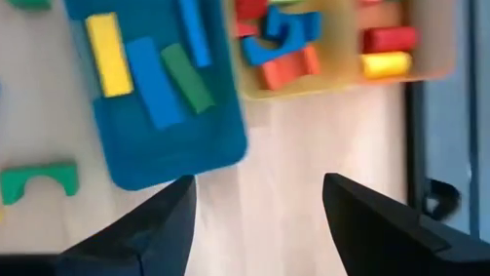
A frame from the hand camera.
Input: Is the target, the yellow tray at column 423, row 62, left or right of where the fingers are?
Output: Right
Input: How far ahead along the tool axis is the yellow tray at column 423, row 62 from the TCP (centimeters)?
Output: Around 29.7 cm
